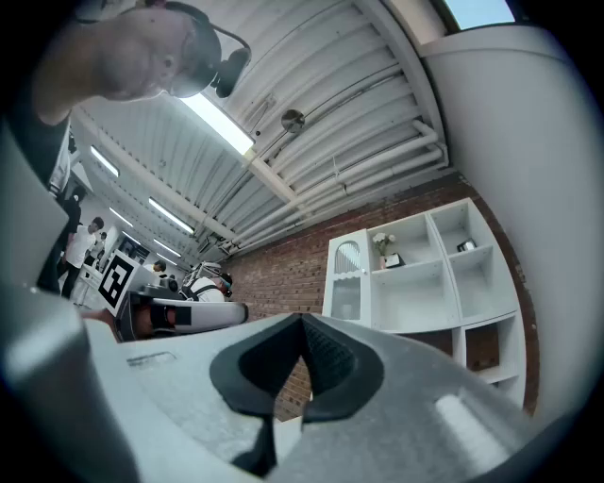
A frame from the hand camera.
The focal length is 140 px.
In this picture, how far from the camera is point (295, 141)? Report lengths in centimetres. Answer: 148.2 centimetres.
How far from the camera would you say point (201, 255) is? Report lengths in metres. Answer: 4.286 metres.
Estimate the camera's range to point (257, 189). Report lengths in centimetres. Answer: 219.4 centimetres.
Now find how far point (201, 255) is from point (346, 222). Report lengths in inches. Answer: 190.4 inches.
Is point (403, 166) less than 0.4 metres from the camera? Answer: No.
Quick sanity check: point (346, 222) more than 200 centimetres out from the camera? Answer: No.
